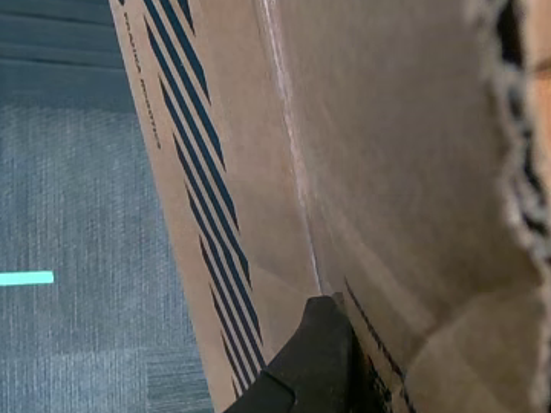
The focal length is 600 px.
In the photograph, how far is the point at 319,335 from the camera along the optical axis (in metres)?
0.086

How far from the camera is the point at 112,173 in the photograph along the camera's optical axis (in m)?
0.892

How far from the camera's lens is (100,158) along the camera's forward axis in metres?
0.886

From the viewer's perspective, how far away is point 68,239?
861mm

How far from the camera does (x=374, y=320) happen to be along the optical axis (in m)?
0.081

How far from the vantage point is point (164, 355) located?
0.914m

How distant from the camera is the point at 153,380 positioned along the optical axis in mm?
907

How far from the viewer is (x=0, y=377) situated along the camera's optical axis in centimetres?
81.5

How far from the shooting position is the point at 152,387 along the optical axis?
0.907 meters

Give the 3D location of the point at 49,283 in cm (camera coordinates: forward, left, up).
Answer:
(84.9, 31.7, -10.9)
